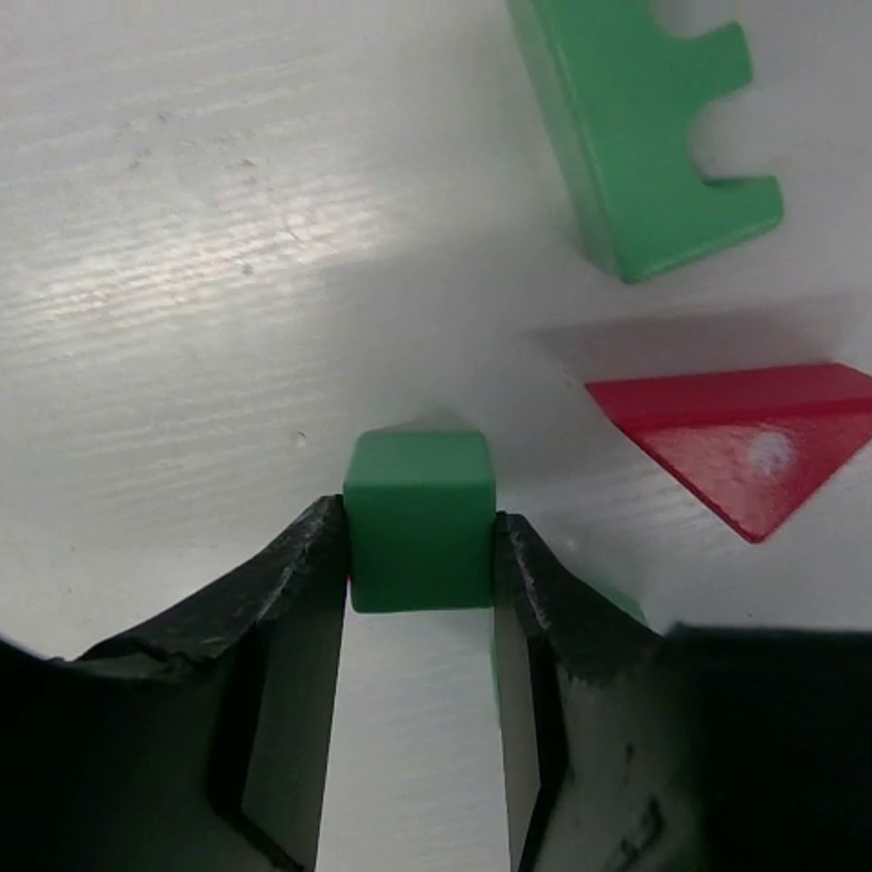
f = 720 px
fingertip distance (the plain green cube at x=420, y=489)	1.2 cm
